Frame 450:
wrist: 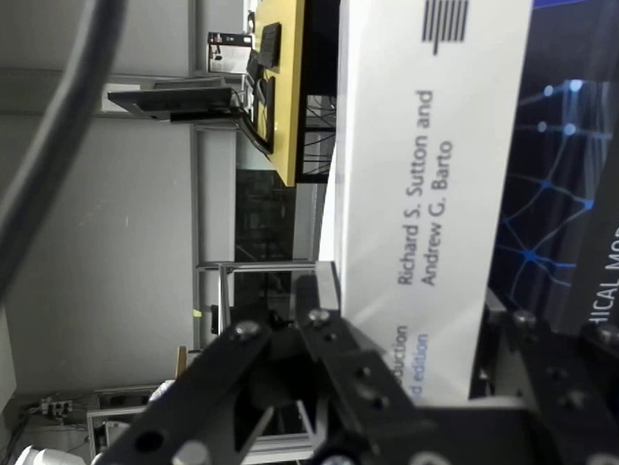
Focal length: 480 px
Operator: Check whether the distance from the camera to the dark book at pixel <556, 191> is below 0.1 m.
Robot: no
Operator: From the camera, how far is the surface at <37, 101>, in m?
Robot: roughly 3.72 m
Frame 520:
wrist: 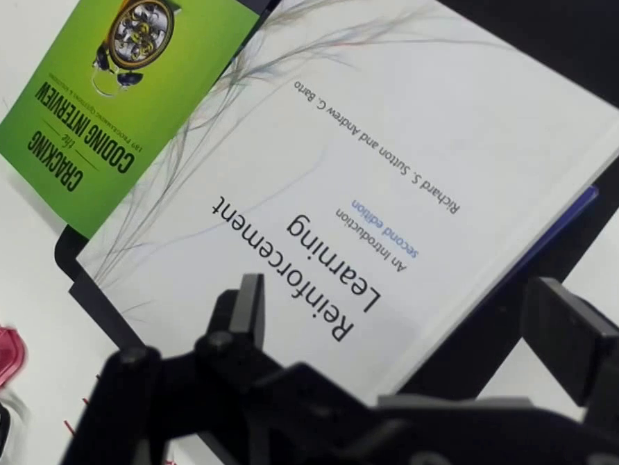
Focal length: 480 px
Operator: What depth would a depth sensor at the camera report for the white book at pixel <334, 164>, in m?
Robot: roughly 0.24 m
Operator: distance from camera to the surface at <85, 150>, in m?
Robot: roughly 0.40 m
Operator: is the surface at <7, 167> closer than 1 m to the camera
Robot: yes
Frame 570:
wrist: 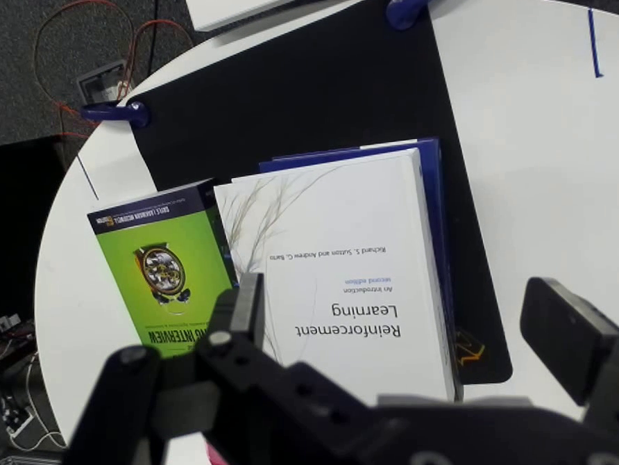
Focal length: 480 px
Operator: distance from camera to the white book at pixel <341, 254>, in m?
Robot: roughly 0.42 m
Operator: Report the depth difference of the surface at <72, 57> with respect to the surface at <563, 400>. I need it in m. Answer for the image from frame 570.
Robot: roughly 0.94 m
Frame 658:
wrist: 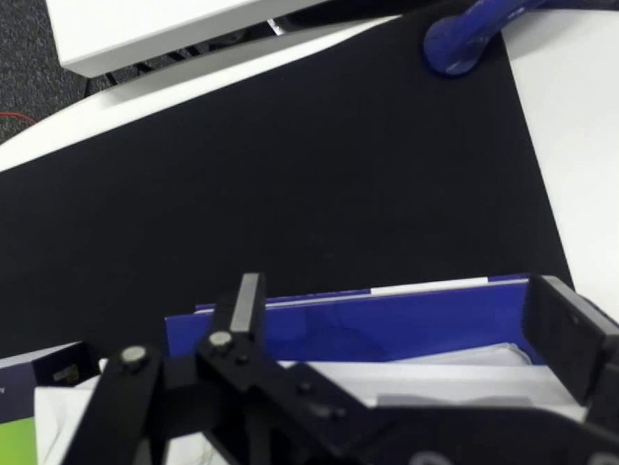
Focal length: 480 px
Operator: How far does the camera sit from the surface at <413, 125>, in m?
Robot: roughly 0.25 m
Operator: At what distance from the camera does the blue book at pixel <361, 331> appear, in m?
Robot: roughly 0.23 m
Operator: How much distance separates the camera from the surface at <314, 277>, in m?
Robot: roughly 0.27 m
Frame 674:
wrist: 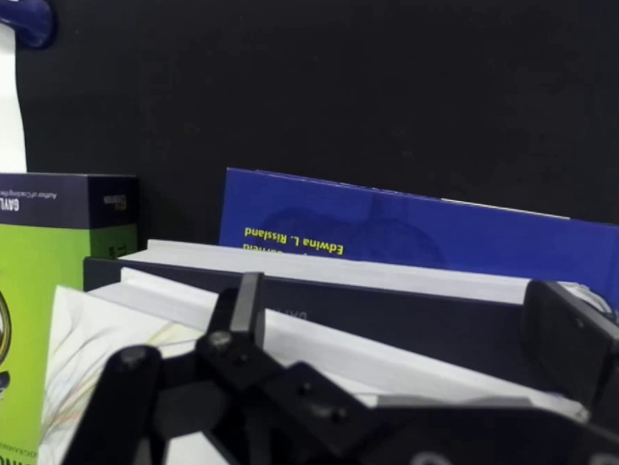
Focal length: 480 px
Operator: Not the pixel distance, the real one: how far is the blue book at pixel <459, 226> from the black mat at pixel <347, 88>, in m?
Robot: roughly 0.10 m
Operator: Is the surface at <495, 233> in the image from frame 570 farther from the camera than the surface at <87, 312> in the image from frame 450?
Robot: no
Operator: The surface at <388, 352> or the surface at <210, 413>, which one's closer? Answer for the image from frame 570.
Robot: the surface at <210, 413>
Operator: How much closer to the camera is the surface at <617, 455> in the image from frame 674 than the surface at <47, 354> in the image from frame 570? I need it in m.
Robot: 0.76 m
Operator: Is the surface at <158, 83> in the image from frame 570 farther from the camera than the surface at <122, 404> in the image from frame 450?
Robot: no
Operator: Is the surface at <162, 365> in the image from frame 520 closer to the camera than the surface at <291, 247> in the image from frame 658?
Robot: yes
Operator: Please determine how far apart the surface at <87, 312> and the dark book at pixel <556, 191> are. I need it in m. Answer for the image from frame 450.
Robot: roughly 4.64 m
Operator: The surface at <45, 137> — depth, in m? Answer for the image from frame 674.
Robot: roughly 0.32 m
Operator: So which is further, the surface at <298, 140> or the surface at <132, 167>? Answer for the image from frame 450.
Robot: the surface at <132, 167>
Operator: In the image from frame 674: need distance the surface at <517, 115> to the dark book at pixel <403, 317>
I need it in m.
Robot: roughly 0.13 m
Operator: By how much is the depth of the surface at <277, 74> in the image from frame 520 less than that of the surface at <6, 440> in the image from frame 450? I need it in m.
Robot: 3.93 m
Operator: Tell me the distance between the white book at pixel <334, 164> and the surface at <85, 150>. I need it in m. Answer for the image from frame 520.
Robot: roughly 0.25 m
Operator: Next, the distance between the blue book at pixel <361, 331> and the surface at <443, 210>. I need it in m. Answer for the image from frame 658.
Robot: roughly 0.08 m
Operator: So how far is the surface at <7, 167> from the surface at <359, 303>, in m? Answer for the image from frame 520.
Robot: roughly 0.45 m
